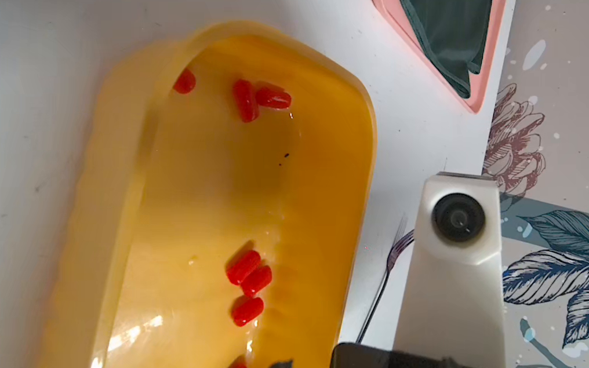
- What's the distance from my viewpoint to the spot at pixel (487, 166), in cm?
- 78.1 cm
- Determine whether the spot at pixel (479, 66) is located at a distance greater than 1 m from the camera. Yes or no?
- No
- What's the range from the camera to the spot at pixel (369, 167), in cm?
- 26.4 cm
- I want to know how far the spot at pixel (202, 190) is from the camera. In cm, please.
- 24.5 cm
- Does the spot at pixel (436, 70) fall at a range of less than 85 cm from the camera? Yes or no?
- Yes
